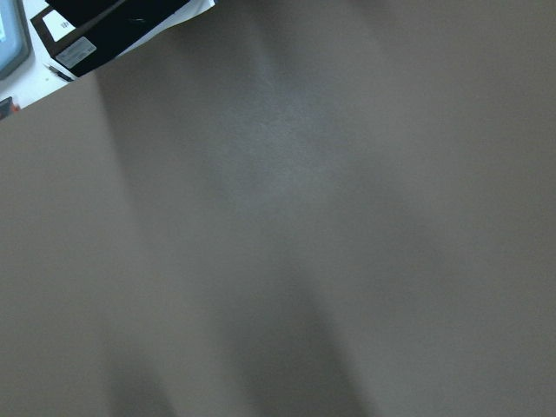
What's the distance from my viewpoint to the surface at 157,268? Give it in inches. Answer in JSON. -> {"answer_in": 16.4}
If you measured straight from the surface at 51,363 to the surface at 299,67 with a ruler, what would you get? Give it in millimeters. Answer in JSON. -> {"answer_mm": 408}
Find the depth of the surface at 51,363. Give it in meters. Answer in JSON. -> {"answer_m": 0.422}
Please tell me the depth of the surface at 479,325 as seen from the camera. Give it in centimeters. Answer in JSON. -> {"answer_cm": 34.8}
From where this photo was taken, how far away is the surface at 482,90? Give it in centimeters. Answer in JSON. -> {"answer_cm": 38.4}
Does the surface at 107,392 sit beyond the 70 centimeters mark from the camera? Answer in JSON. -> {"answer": false}
